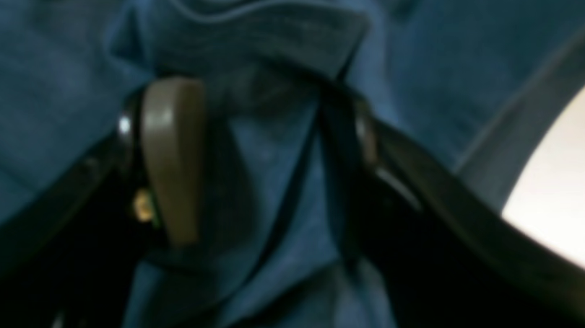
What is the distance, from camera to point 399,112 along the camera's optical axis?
0.346 feet

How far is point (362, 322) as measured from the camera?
0.111 metres

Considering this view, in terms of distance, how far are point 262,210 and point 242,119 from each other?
2.5 centimetres

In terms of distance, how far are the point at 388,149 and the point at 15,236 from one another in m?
0.068

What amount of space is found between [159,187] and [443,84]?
74 millimetres

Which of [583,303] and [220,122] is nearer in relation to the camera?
[583,303]

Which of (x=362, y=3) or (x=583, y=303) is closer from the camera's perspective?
(x=583, y=303)

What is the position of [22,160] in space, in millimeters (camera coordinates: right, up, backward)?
(-74, 1, -103)

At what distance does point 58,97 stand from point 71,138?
0.039 feet

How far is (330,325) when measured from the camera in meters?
0.110

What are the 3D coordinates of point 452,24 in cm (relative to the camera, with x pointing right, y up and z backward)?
(4.1, 3.6, -10.3)

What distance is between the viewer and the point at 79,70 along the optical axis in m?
0.103

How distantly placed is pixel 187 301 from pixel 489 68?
9.8 centimetres

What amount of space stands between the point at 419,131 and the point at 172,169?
6.3cm

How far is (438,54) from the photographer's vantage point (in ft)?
0.342

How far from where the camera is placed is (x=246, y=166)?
4.08 inches

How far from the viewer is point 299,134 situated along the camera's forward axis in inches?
4.08

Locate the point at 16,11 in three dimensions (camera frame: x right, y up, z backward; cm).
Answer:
(-7.5, 4.1, -9.9)

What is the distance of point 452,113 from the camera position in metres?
0.103

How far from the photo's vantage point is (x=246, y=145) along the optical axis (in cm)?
10.4
